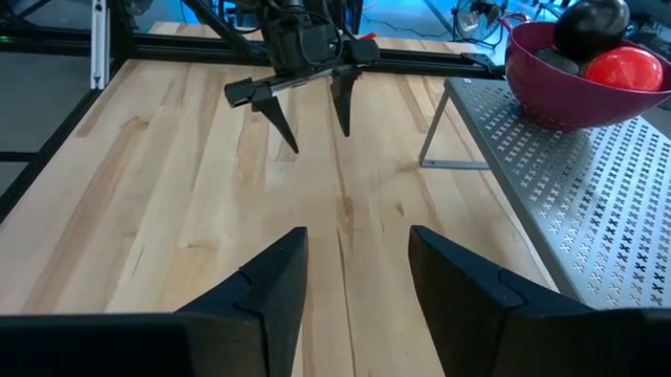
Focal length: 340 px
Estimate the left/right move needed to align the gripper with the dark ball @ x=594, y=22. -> Estimate: 23.3 centimetres right.
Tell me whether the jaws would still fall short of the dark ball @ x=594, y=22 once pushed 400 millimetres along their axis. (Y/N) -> N
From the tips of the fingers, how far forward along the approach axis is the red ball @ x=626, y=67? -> That'd be 20.9 centimetres.
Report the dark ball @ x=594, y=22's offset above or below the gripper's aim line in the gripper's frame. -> The gripper should go 9.0 centimetres up.
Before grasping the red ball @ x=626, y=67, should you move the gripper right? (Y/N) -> Y
